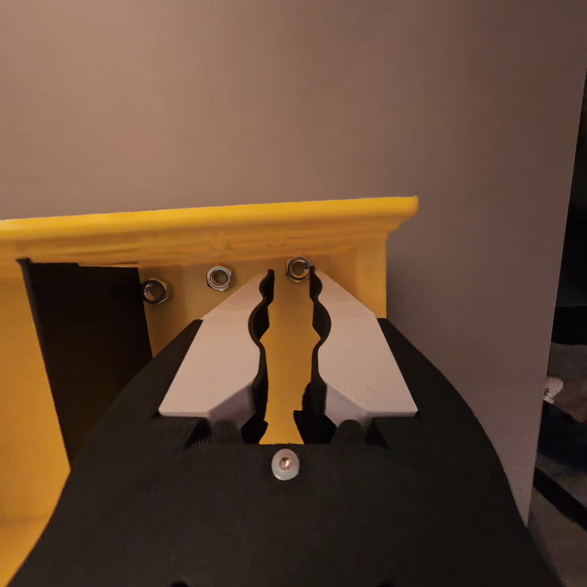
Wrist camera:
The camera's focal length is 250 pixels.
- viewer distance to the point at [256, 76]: 0.154 m
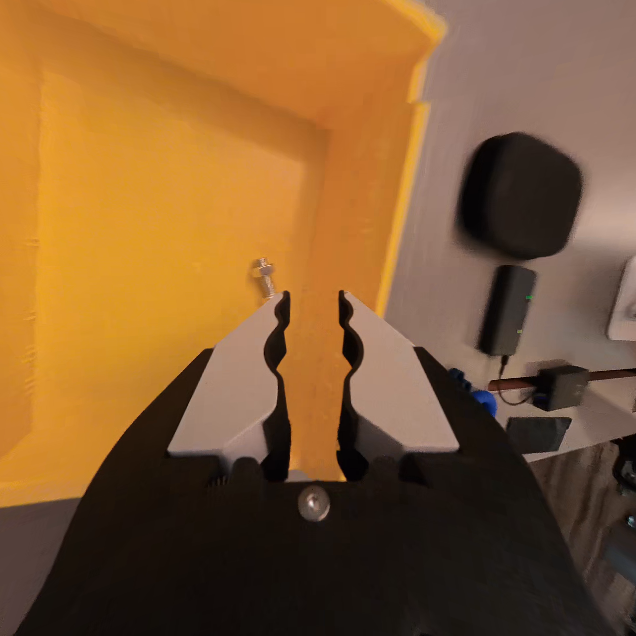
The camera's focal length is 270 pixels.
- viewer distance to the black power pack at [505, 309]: 0.374 m
